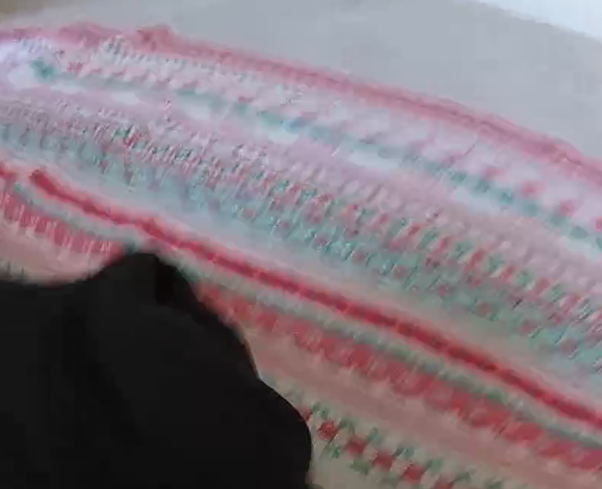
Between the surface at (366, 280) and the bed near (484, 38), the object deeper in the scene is the bed near (484, 38).
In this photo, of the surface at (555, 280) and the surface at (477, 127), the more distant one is the surface at (477, 127).
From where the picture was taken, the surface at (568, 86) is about 61.9 centimeters away.
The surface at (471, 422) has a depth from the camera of 18.8 centimeters.
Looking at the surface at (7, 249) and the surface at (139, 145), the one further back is the surface at (139, 145).
